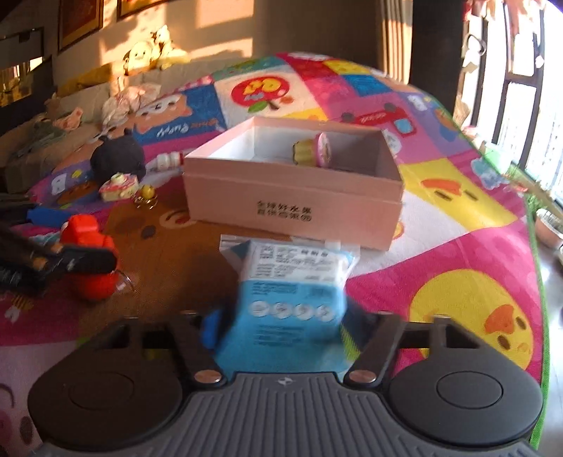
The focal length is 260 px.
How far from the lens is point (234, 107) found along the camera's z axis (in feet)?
1.627

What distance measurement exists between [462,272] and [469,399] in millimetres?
198

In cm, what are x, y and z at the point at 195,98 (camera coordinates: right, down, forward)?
(-20.1, -31.3, 51.1)

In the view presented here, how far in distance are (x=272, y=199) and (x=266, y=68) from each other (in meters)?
0.516

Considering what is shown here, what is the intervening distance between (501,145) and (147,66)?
3.472 m

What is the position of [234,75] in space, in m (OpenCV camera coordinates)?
(-0.123, -0.400, 0.555)

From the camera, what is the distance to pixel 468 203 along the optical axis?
32.2 cm

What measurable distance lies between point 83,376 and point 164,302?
0.445 ft

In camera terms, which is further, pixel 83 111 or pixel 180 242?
pixel 83 111

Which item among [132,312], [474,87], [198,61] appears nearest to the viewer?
[132,312]

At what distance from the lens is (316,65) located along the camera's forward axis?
1.823ft

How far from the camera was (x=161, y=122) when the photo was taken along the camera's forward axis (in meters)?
0.459

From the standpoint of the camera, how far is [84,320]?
0.499 feet

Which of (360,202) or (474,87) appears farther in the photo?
(474,87)

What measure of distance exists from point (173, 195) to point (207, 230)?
0.098 meters

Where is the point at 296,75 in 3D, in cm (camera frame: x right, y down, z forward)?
(2.8, -38.2, 53.5)

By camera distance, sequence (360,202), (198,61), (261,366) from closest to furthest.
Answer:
(261,366) < (360,202) < (198,61)

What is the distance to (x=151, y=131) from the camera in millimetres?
441

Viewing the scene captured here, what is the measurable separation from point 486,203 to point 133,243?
0.493 metres

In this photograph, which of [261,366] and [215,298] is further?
[215,298]

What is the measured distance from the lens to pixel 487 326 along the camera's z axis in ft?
0.501

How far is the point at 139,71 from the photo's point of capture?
119.4 centimetres

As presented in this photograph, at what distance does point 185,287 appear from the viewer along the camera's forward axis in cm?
18.8
